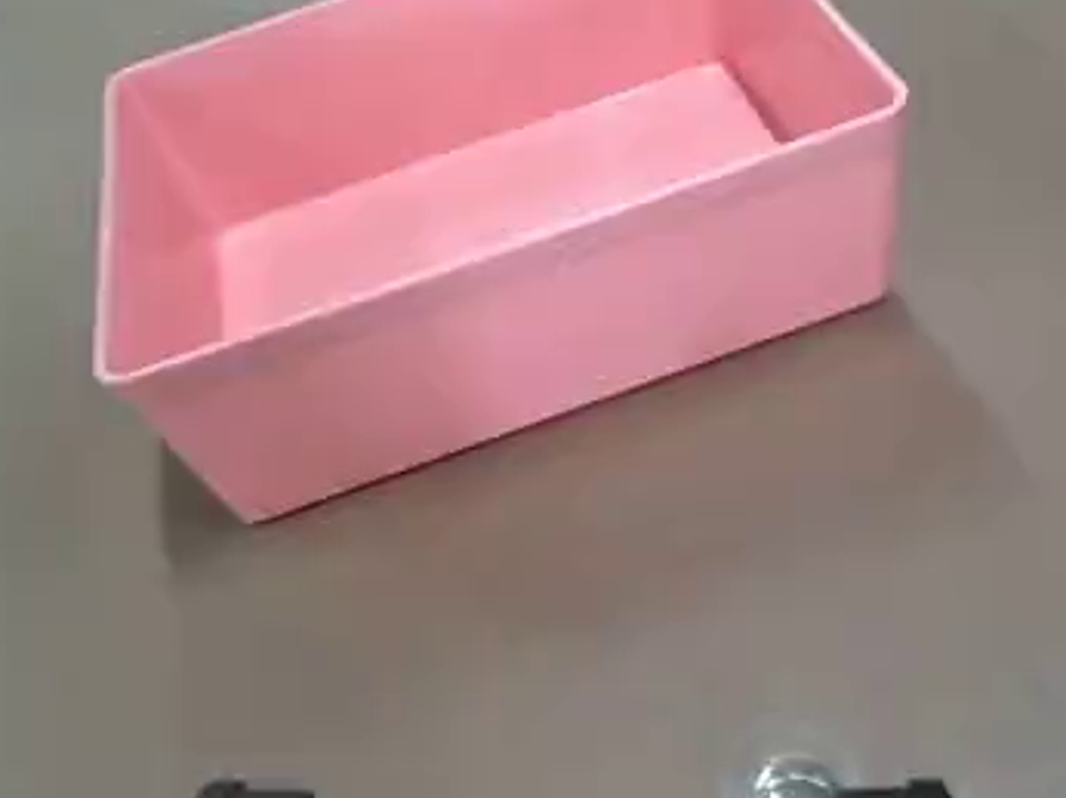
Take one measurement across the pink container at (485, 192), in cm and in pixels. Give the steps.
Real span ≈ 31.9 cm
Edges: (98, 327), (876, 61)
Span in pixels = √((876 - 98)² + (327 - 61)²) = 822 px
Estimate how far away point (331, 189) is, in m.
0.657
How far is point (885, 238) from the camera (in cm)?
49.6
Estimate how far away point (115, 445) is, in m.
0.558
